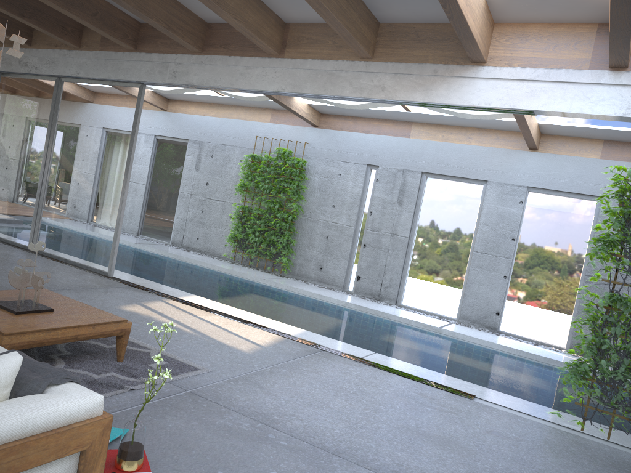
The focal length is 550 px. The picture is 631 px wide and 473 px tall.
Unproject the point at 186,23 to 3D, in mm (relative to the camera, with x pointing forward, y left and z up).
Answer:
(6523, 1541, 2541)

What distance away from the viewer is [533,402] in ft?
18.6

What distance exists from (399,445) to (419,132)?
7.22 meters

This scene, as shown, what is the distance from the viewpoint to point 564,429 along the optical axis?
481 cm

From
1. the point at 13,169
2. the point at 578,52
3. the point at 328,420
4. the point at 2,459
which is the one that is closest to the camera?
the point at 2,459

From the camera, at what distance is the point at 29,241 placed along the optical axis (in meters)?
8.58

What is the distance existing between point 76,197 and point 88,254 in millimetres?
898

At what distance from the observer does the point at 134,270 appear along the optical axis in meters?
8.97

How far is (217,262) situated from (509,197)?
5.84m

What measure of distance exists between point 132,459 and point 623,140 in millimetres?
8403

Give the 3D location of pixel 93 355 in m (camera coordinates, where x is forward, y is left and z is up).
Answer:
(4.35, 1.76, -0.95)

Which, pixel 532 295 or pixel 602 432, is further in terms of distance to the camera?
pixel 532 295

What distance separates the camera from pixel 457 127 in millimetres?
9682

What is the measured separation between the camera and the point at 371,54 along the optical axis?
5669 millimetres

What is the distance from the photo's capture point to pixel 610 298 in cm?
452

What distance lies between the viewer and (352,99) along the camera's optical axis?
5.94 metres

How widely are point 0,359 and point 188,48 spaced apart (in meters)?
5.42

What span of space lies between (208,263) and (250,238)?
0.99 meters

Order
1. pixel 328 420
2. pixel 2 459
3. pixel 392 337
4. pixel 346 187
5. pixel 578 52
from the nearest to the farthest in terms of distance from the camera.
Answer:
1. pixel 2 459
2. pixel 328 420
3. pixel 578 52
4. pixel 392 337
5. pixel 346 187

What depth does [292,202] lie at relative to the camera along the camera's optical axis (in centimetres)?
1114

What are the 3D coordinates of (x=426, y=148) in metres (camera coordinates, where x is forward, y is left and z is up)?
(9.83, -2.00, 1.59)

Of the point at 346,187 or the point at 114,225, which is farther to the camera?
the point at 346,187

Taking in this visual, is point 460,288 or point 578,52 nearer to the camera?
point 578,52
